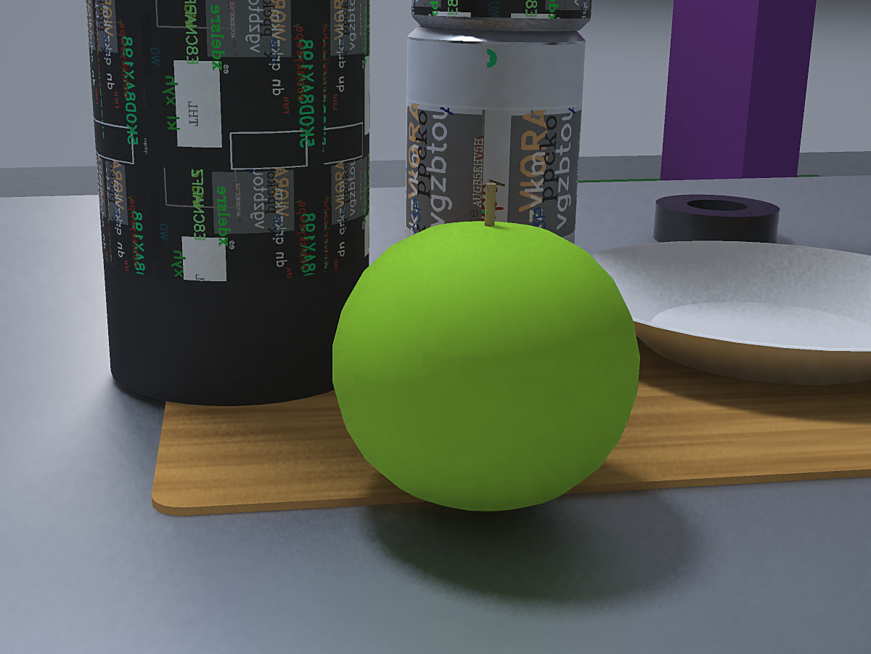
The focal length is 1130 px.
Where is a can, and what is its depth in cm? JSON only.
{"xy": [493, 127], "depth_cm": 44.7}
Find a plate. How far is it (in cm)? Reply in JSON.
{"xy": [750, 308], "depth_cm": 45.8}
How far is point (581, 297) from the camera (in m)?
0.258
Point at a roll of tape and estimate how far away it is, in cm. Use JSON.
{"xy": [715, 224], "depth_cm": 57.9}
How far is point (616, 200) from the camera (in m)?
0.725
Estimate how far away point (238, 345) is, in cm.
34.6
